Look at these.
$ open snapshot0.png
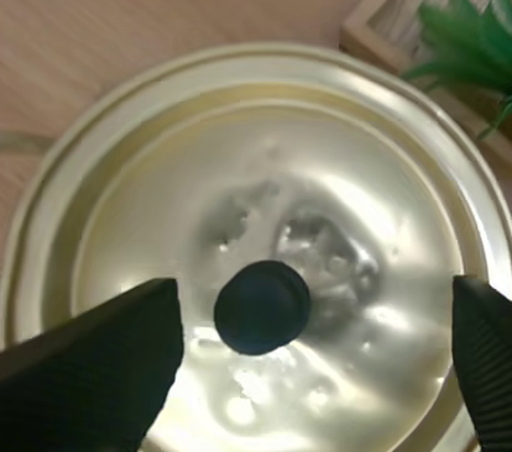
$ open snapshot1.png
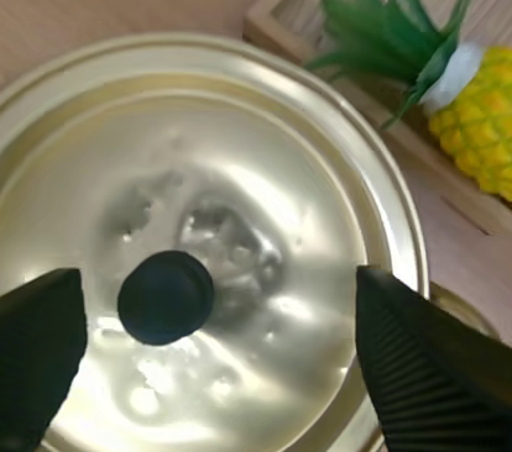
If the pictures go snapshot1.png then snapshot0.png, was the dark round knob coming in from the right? No.
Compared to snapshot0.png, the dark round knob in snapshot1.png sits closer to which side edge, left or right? Left.
